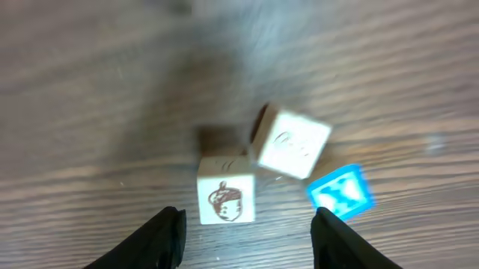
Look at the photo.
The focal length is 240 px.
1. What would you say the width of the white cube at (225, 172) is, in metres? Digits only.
0.031
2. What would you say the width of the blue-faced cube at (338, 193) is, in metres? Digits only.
0.030
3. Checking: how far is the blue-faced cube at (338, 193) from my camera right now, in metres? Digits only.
0.135
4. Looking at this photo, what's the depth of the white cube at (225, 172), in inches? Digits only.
5.4
